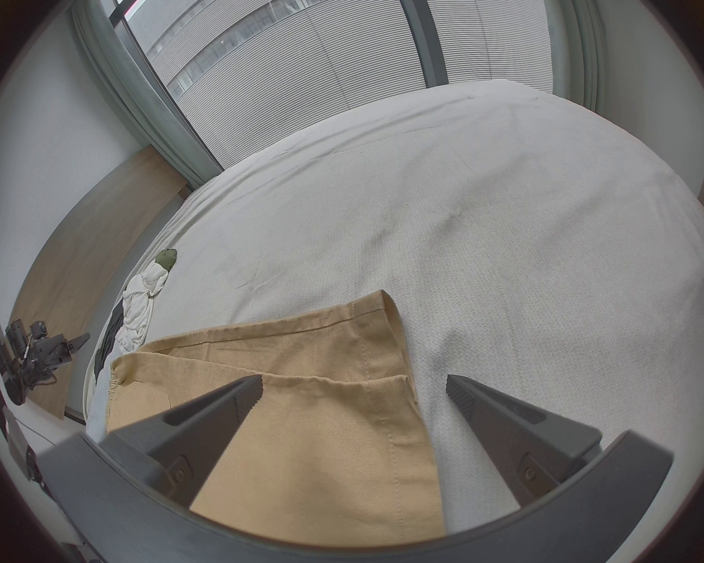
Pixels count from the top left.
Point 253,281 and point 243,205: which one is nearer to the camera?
point 253,281

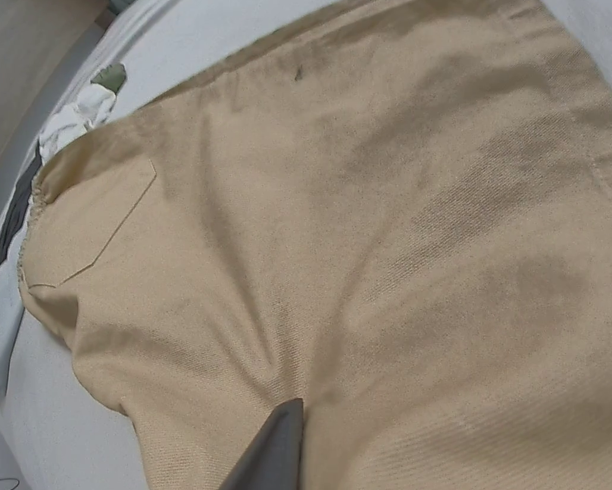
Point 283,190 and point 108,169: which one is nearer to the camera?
point 283,190

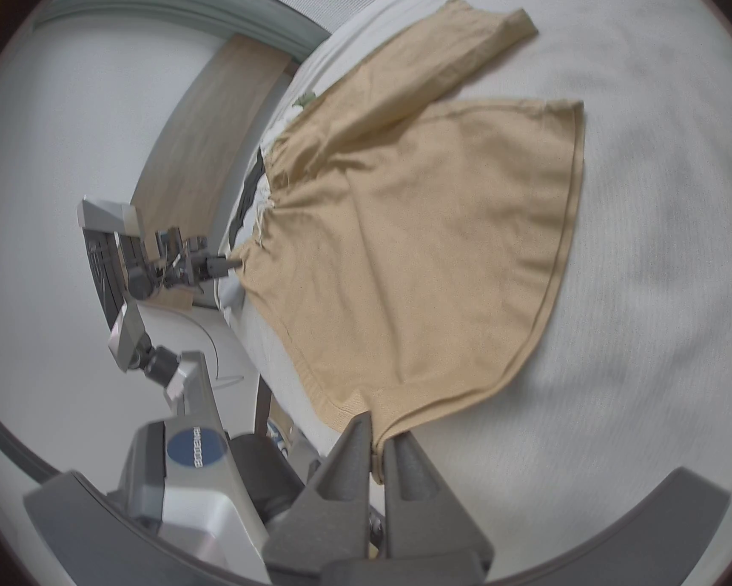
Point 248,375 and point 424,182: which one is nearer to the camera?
point 424,182

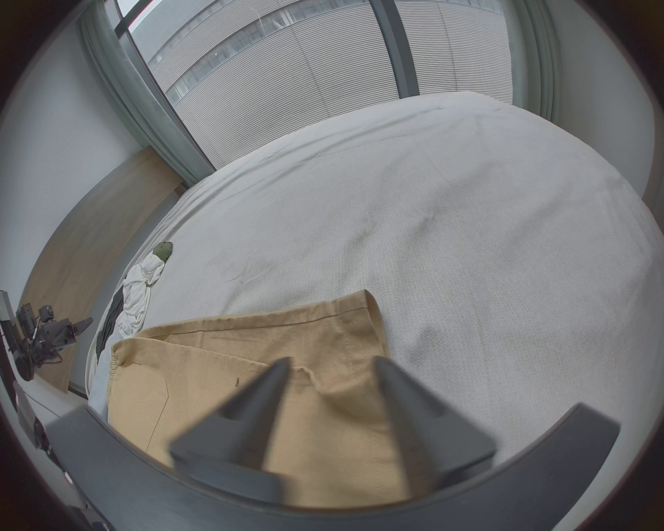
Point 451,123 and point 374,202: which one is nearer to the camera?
point 374,202

